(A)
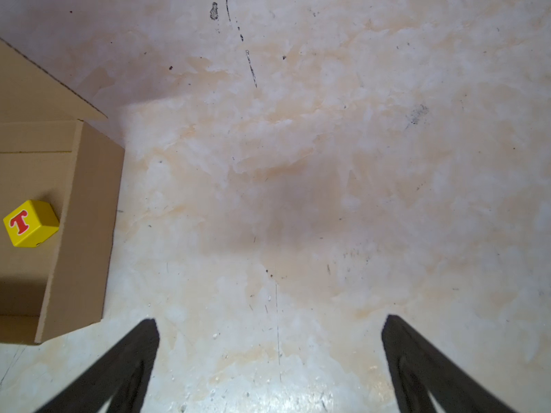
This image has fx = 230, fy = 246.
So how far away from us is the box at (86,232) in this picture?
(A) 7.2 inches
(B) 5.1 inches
A
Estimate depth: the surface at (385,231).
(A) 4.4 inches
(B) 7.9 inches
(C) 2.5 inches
B
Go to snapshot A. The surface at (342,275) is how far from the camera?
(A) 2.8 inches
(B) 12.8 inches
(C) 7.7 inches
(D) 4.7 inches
C
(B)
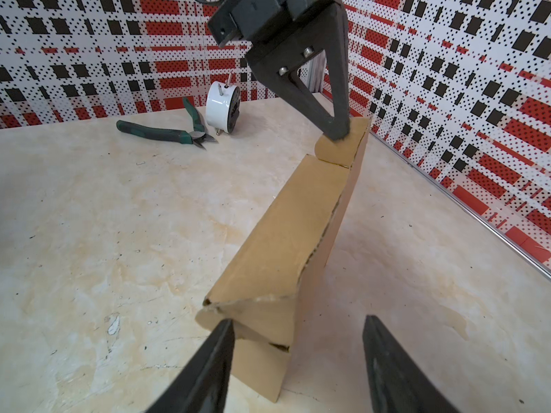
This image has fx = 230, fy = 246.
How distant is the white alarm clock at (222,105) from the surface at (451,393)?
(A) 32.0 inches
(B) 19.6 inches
B
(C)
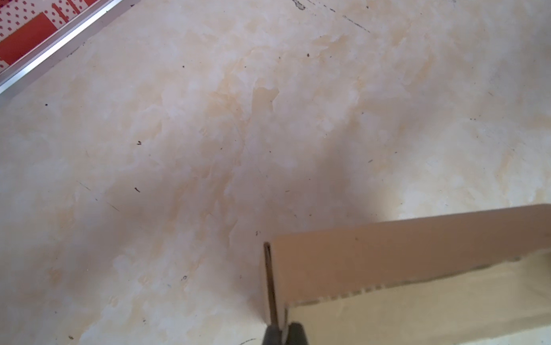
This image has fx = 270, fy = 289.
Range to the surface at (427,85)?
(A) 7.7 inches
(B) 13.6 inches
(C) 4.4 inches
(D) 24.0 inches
B
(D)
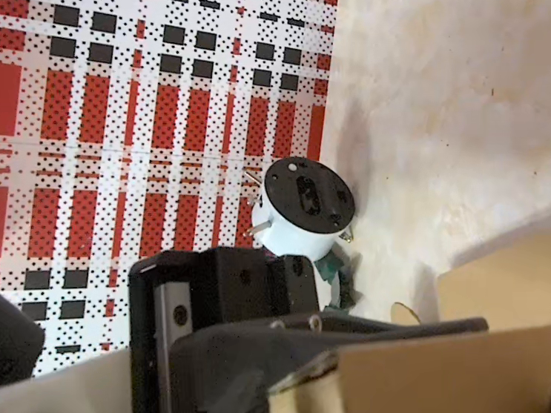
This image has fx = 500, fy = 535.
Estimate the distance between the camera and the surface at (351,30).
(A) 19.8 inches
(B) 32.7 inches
A
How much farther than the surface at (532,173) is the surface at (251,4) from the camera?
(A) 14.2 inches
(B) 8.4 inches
A
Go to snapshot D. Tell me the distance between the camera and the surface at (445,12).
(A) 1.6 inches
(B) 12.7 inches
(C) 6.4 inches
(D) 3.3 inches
B
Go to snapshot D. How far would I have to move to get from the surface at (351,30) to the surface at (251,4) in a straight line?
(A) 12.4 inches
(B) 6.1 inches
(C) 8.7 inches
B
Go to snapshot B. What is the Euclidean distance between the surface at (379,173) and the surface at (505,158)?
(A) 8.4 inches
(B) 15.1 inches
A
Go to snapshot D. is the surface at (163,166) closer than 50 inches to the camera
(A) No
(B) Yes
B
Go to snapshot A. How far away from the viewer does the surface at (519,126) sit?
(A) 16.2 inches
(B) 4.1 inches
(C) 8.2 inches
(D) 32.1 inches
C
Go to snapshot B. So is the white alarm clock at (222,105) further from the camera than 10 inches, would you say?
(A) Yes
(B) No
A
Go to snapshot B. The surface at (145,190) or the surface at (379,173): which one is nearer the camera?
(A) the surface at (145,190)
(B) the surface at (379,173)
A
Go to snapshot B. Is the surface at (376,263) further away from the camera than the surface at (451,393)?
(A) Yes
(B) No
A
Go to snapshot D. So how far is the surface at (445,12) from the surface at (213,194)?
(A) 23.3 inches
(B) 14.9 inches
B
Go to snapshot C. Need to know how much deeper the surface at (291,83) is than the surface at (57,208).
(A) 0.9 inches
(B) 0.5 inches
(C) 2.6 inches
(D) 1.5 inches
C
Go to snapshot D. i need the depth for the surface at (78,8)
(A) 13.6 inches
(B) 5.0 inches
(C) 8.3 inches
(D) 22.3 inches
D
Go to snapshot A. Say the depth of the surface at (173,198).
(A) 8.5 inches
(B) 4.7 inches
A
